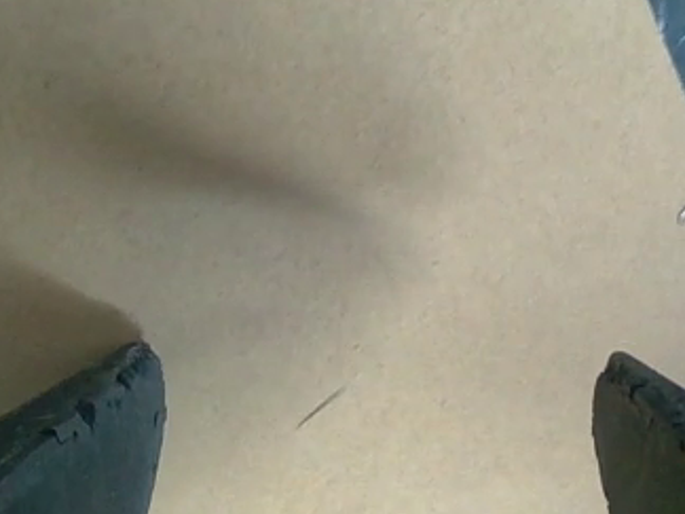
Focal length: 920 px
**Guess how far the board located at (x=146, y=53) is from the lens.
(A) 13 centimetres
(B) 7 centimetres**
A

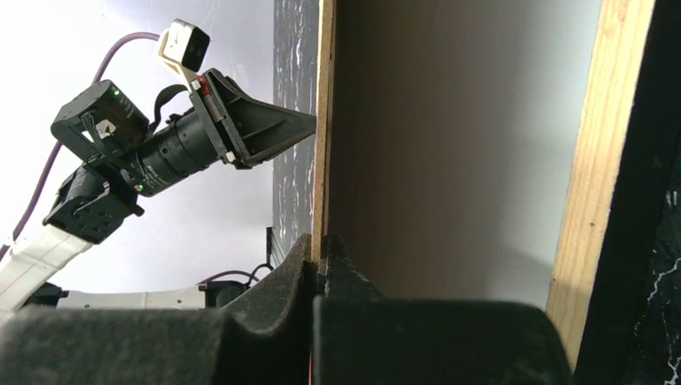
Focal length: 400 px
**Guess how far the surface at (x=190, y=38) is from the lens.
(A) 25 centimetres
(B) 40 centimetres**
B

